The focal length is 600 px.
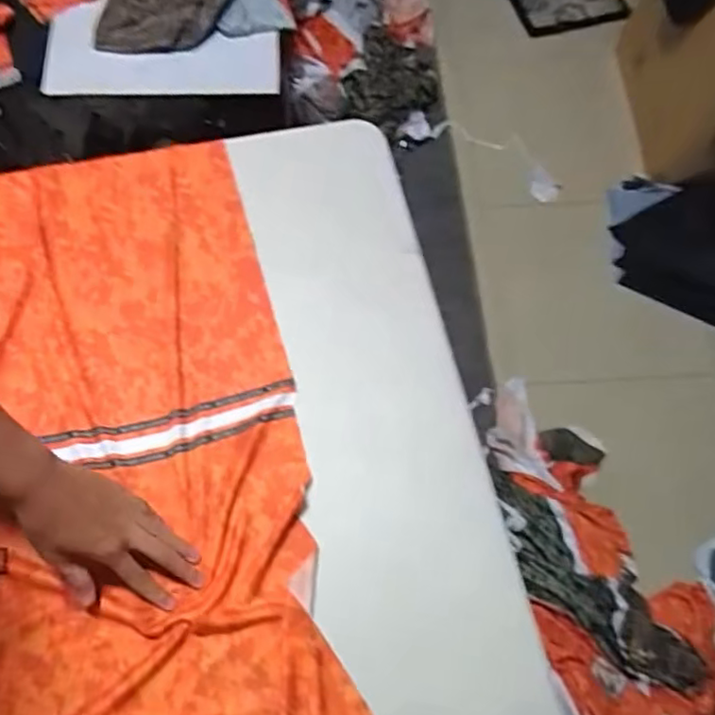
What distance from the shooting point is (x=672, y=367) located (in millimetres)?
1489

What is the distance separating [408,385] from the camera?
0.650m

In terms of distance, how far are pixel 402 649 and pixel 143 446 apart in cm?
31.5

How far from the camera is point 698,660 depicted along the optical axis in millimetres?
1160

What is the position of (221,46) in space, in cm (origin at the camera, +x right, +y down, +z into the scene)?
(-25.8, -56.4, 118.4)

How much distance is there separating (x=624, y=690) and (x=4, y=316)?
3.907 ft

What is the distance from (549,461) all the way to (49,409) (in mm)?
1081

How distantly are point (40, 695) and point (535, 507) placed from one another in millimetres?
986

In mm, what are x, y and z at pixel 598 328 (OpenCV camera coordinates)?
(590, -59, 1556)

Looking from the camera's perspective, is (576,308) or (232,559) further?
(576,308)

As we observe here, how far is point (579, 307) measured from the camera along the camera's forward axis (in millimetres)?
1580

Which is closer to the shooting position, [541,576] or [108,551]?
[108,551]

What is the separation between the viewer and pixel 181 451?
21.97 inches

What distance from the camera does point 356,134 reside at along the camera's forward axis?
2.385 ft

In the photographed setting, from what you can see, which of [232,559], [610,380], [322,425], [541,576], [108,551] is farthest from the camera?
[610,380]

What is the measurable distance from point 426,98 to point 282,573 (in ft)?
5.025

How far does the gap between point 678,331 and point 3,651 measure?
1.551 metres

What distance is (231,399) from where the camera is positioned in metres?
0.586

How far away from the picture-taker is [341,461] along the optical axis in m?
0.650

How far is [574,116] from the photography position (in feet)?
6.288

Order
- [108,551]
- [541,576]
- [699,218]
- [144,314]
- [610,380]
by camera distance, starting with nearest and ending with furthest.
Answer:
[108,551] < [144,314] < [541,576] < [610,380] < [699,218]

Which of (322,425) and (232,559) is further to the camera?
(322,425)

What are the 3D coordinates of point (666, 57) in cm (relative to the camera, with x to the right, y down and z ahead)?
(76.0, -72.8, 167.9)
